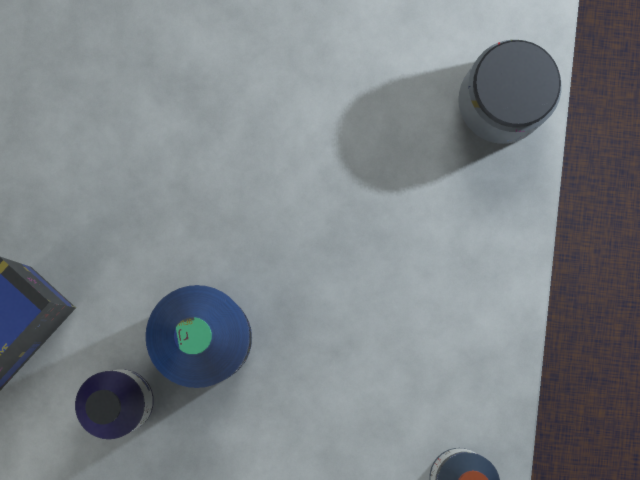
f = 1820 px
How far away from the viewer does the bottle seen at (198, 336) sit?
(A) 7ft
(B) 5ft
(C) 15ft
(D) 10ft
B
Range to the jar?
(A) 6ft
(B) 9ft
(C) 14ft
A
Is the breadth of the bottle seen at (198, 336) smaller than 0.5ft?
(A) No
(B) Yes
B
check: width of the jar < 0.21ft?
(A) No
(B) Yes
A
